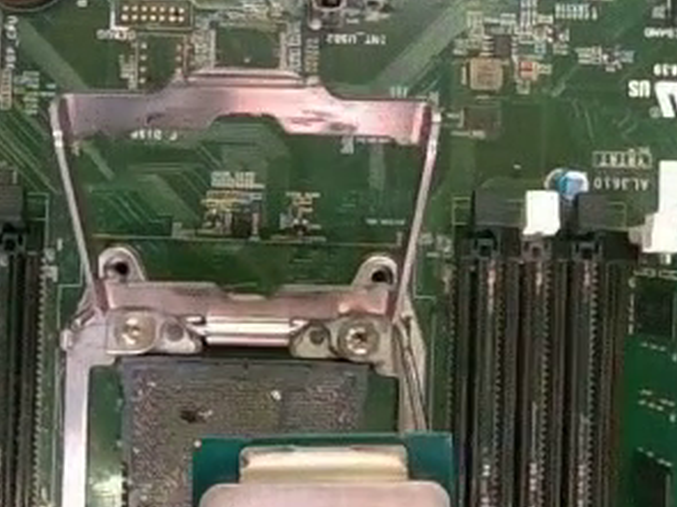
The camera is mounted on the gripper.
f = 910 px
Operator: What's the depth of the spot at (411, 111) in this frame in millimetres? Number only.
Robot: 193
Operator: how far away is the spot at (310, 49) from the camera in this shot
(Unit: millimetres) Number only.
Robot: 194
Operator: Depth of the spot at (574, 260) from the viewer in millimetres? Number only.
Robot: 189
Operator: Quick sanity check: the spot at (237, 264) more than 79mm out from the camera?
Robot: Yep
Operator: Tell me the distance from the viewpoint to the spot at (90, 352). (Unit: millimetres) Number only.
Robot: 189
Operator: Range to the spot at (634, 420) in millimetres? Number only.
Robot: 188
Operator: Compute the depth of the spot at (175, 425) in camera coordinates. (Unit: millimetres) Number only.
Robot: 190
